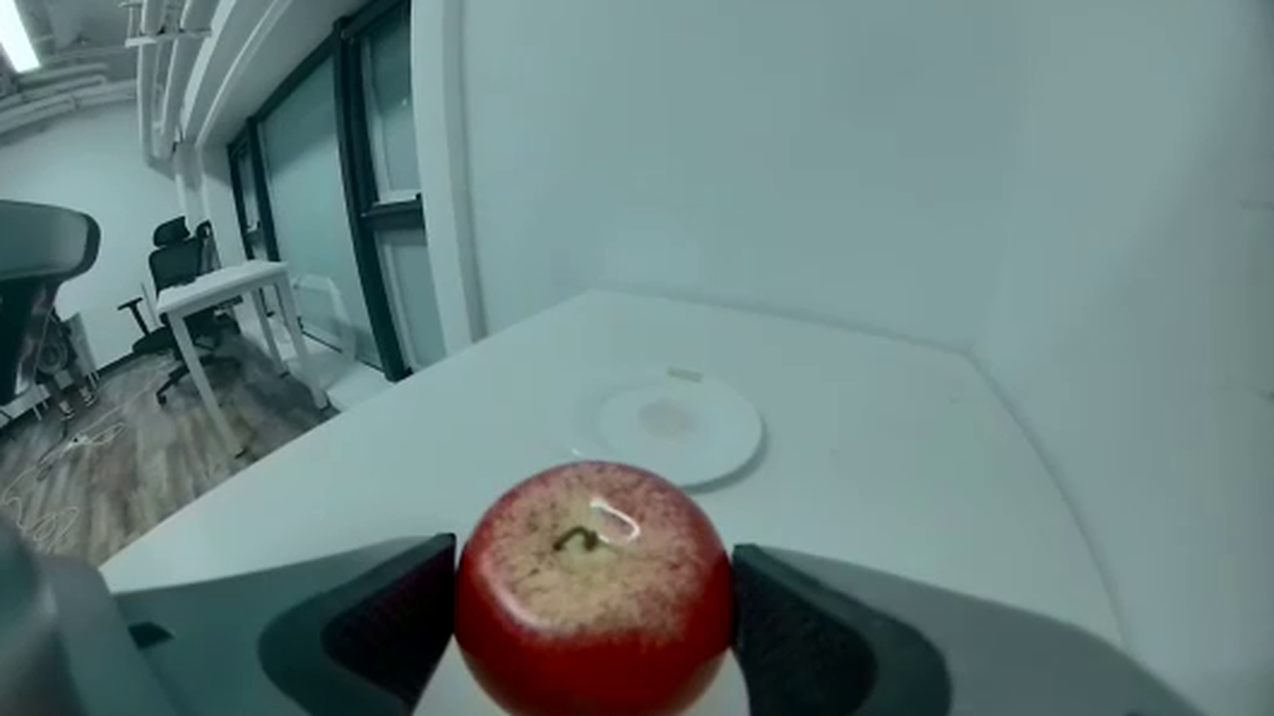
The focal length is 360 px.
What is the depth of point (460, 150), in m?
0.680
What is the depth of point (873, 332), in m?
0.449
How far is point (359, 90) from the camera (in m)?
1.144
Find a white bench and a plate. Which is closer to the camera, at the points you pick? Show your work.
White bench: at (902, 448), depth ≈ 24.1 cm
Plate: at (674, 428), depth ≈ 27.7 cm
Compare the depths: 24.1 < 27.7
Closer to the camera: white bench
